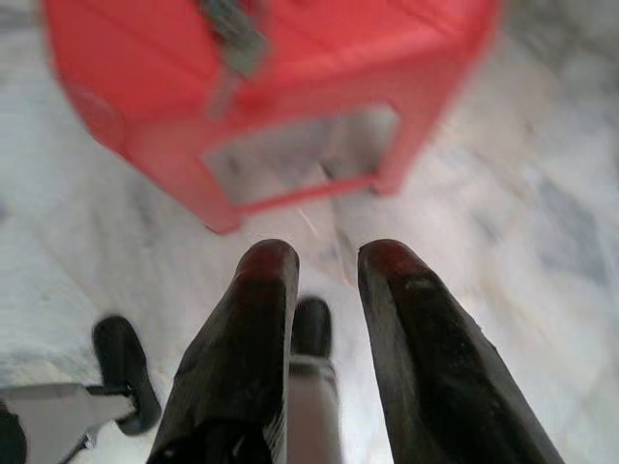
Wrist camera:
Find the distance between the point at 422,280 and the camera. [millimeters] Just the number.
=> 73
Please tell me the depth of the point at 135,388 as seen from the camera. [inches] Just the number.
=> 24.0
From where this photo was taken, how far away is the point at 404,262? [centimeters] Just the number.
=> 8.3
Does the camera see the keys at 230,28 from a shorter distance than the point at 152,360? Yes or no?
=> yes
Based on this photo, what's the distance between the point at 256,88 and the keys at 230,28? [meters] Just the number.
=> 0.033
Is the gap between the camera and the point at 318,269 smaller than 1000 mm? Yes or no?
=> yes
